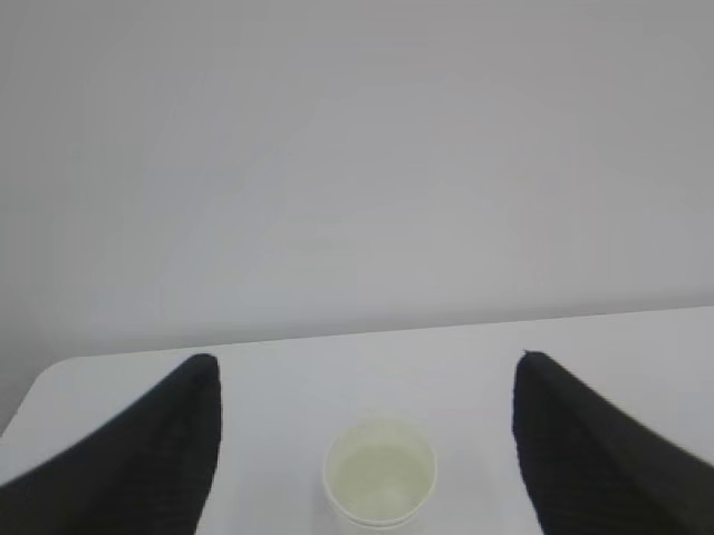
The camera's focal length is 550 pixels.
Measured from the camera, the surface at [256, 126] is 46.5cm away.
Between the cup at [379, 473] and the surface at [275, 348], the distance is 19.3cm.
Between the cup at [379, 473] and the surface at [654, 441], the one that comes first in depth is the surface at [654, 441].
The camera is separated from the surface at [550, 270] by 55.9cm.
In the depth comparison of the surface at [529, 303] and the surface at [571, 25], the closer one is the surface at [571, 25].
The distance between the lens and the surface at [275, 348] is 55.6cm.
Looking through the camera, the surface at [493, 40] is about 44.1cm away.
